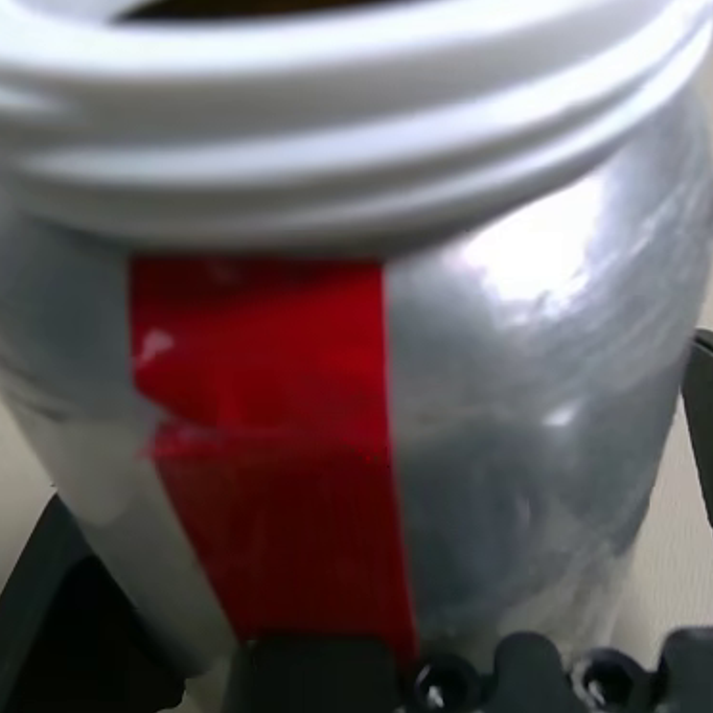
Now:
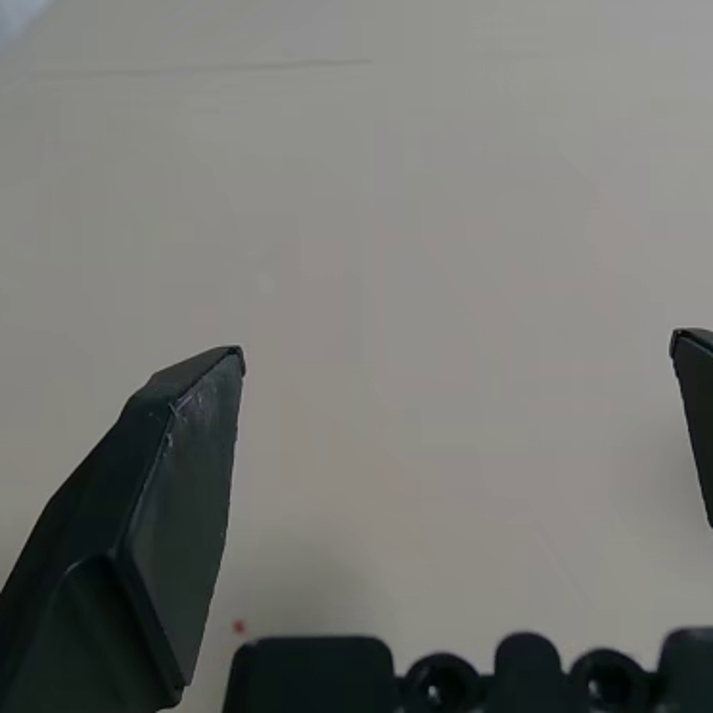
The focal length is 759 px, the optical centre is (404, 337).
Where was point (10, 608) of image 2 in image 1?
on the gripper
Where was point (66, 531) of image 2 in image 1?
on the gripper
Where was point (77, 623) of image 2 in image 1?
on the gripper
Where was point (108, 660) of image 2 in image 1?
on the gripper
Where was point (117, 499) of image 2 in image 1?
on the gripper
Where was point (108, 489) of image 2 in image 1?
on the gripper
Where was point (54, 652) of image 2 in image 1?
on the gripper
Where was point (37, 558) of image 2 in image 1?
on the gripper
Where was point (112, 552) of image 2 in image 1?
on the gripper
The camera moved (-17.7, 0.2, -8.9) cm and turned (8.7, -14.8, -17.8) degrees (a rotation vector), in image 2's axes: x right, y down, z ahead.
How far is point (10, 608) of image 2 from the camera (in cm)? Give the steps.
In image 1: it moves with the camera, so can't triangulate
Estimated depth ≈ 7.4 cm
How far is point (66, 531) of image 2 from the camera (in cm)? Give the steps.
In image 1: it moves with the camera, so can't triangulate
Estimated depth ≈ 8.2 cm
